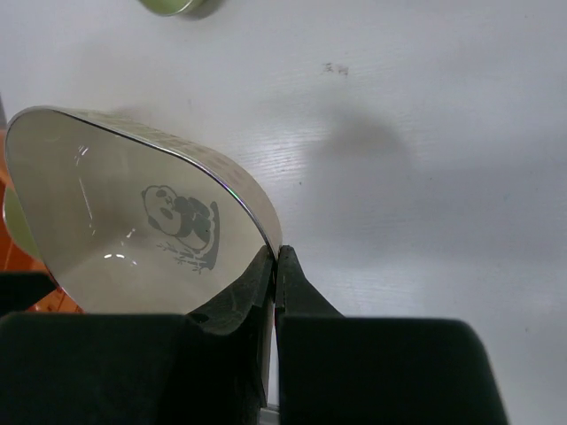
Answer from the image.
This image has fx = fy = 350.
The actual distance between the surface at (365,31) and the surface at (267,67) is close to 102 millimeters.
The actual distance between the surface at (331,314) and the surface at (311,116) is close to 292 millimeters.
The actual distance between the surface at (112,206) and the surface at (374,280) is close to 251 millimeters.
The estimated depth of the surface at (311,116) from the camera is 344 millimeters.
When the surface at (331,314) and the surface at (112,189) are compared by camera distance, the farther is the surface at (112,189).
In camera coordinates, the surface at (374,280) has a depth of 350 millimeters.
When the surface at (267,67) and the surface at (112,206) are compared by camera distance, the farther is the surface at (267,67).
